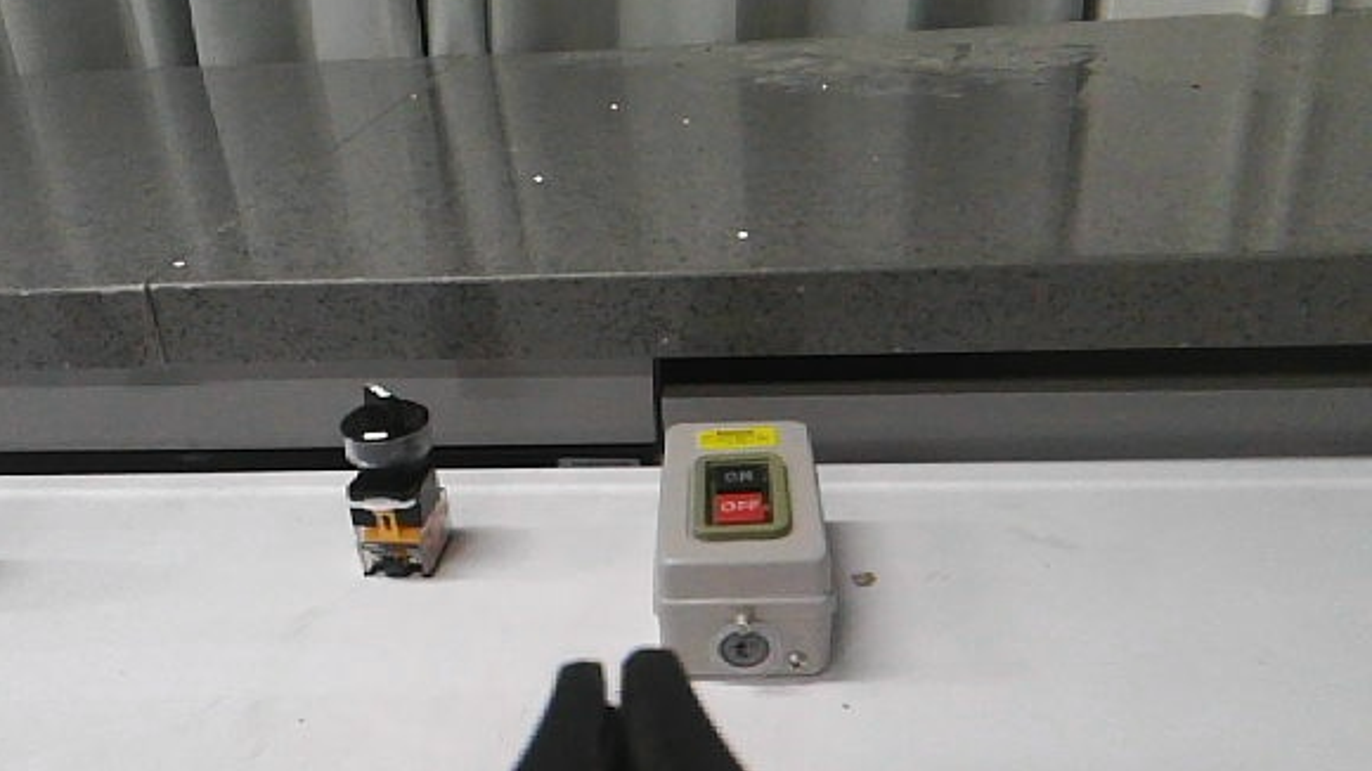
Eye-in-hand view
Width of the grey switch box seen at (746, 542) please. approx. 5.7cm
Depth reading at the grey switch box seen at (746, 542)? approx. 38.5cm
